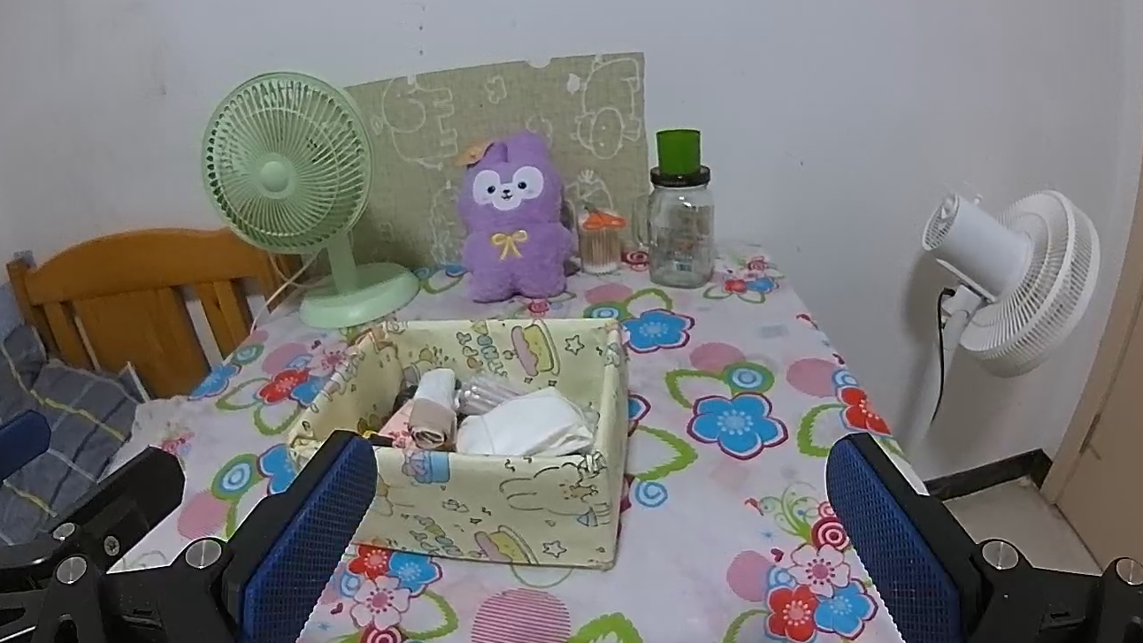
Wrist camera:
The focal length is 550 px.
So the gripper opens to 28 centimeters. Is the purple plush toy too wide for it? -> No
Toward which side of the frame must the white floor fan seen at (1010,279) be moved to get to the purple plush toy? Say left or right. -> Left
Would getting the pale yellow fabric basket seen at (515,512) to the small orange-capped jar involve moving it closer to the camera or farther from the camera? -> Farther
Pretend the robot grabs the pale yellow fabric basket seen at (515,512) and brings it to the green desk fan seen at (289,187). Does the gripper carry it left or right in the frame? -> Left
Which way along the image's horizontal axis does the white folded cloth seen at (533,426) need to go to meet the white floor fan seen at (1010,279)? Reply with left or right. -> Right
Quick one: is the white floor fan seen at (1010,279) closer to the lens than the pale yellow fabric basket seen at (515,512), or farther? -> Farther
